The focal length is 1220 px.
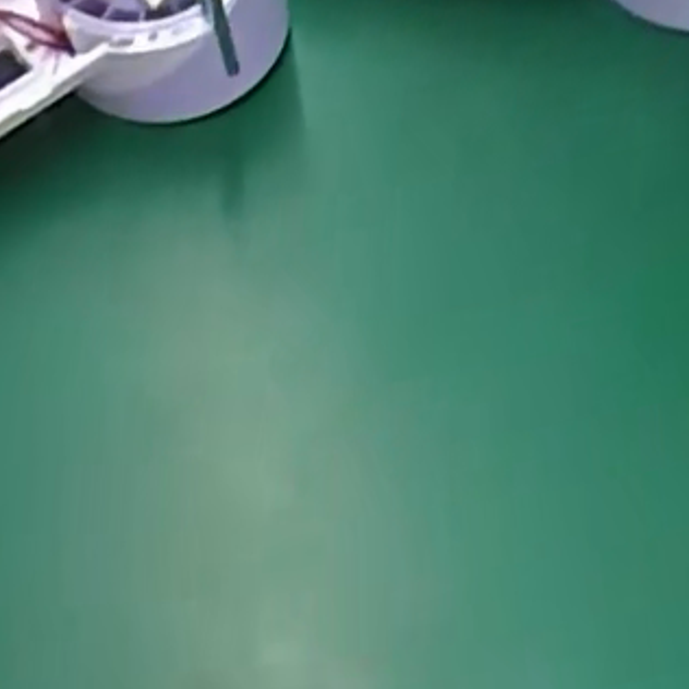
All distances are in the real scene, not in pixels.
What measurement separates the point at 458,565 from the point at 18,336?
0.205 m

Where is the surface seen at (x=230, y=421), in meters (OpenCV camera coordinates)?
(-0.038, 0.025, 0.408)

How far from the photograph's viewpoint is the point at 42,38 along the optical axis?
0.289 m

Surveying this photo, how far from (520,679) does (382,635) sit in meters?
0.063

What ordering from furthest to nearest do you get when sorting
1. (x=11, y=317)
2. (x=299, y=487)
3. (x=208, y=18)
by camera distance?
(x=299, y=487) → (x=11, y=317) → (x=208, y=18)

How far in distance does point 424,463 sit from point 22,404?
0.488 feet

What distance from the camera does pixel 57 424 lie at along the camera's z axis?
1.257 feet

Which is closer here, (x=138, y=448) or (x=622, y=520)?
(x=138, y=448)

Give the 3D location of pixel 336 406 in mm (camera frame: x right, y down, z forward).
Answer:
(-3, 21, 418)

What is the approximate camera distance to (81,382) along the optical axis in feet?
1.240

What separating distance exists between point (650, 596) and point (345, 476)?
141 millimetres

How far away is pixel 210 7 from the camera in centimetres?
27.3

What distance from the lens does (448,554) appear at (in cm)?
47.5

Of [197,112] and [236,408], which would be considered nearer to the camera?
[197,112]

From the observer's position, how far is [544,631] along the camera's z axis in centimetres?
49.4

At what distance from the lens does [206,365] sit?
389 millimetres

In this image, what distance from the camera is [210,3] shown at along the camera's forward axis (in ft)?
0.890

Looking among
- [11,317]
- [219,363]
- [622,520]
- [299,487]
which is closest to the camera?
[11,317]

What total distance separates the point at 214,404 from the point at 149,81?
5.56 inches

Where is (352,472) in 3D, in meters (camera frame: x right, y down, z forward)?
(0.003, 0.045, 0.436)

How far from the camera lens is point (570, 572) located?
486 millimetres

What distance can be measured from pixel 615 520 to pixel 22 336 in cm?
24.2
